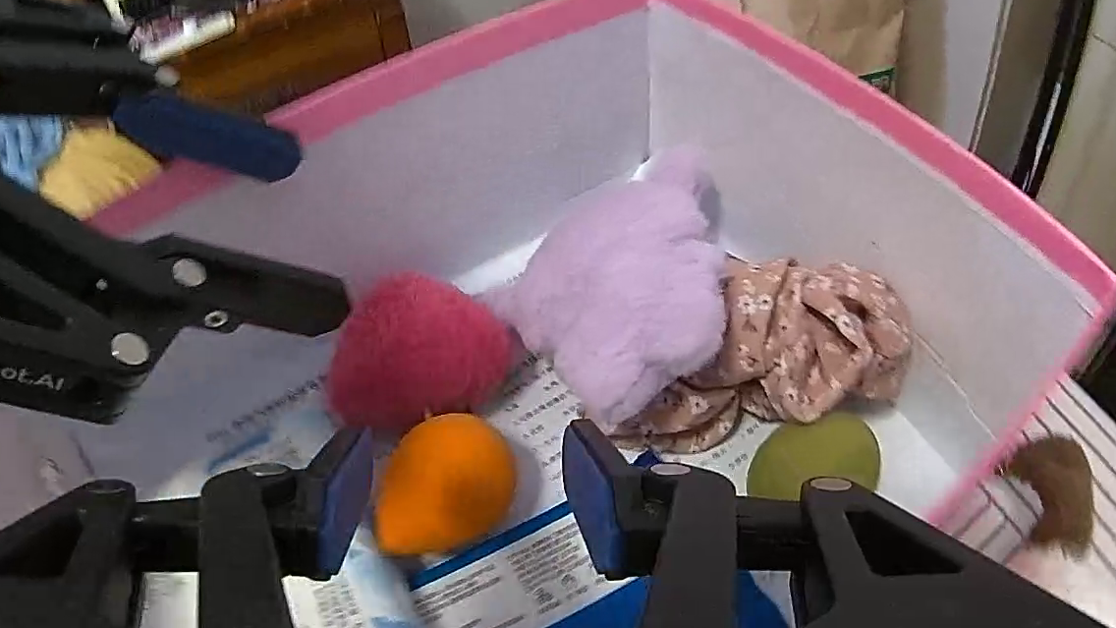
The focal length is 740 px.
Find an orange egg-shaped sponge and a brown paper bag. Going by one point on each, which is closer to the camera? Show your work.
Orange egg-shaped sponge: pixel (448, 484), depth ≈ 20.3 cm
Brown paper bag: pixel (852, 22), depth ≈ 83.3 cm
Comparison: 20.3 < 83.3
Closer to the camera: orange egg-shaped sponge
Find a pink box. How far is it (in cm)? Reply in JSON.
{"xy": [442, 159], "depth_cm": 25.7}
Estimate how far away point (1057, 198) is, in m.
0.737
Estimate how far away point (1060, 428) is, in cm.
20.1
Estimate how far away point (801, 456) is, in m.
0.186
